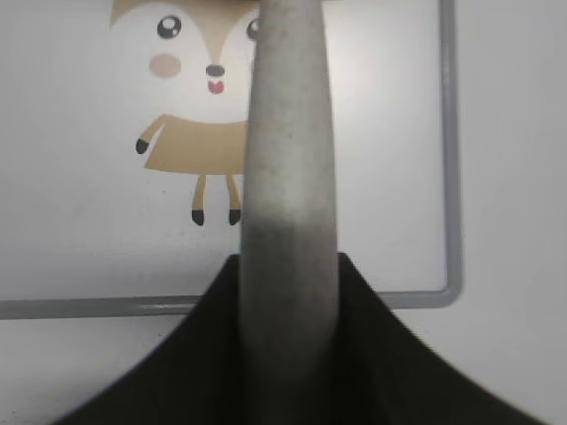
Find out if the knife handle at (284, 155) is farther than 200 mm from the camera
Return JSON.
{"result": false}
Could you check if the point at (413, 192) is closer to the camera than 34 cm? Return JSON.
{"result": true}
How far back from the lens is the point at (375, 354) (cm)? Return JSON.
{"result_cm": 8}
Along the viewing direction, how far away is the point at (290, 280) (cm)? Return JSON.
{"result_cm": 9}
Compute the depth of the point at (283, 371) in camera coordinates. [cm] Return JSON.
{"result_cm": 9}
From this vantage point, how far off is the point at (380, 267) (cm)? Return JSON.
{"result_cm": 21}
